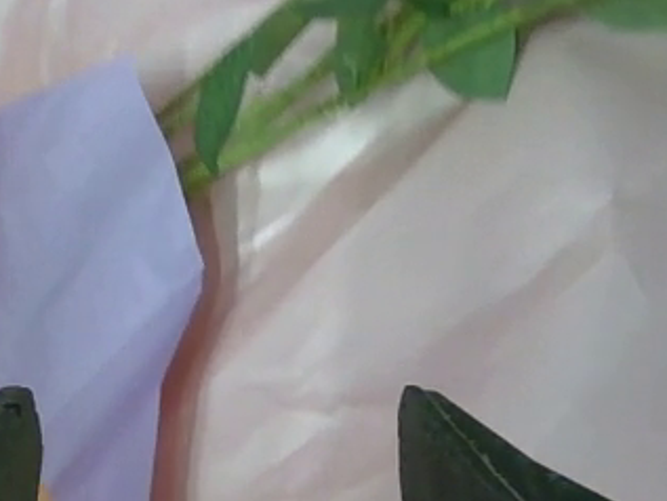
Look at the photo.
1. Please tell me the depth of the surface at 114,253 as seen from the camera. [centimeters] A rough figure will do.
39 cm
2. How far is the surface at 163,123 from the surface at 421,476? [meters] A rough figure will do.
0.30 m
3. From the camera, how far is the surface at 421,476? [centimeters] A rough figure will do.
13 cm
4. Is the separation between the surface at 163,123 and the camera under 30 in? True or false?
true
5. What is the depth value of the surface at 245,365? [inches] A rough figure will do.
14 in
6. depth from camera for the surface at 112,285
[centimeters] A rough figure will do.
40 cm
